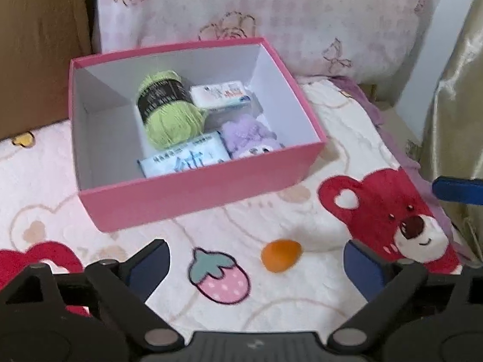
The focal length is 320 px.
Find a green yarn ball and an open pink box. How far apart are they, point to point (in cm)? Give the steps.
Green yarn ball: pixel (169, 106), depth ≈ 40.1 cm
Open pink box: pixel (199, 201), depth ≈ 39.0 cm
Offset in the image plane ≈ 12.7 cm
Depth offset = 40.1 − 39.0 = 1.1 cm
Total distance = √(offset in the image plane² + depth offset²) = √(12.7² + 1.1²) = 12.7 cm
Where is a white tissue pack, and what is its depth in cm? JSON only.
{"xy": [223, 96], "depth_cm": 45.5}
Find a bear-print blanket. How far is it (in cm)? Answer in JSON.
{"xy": [14, 214], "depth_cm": 34.4}
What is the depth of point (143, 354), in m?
0.055
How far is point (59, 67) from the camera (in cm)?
36.4
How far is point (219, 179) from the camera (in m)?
0.357
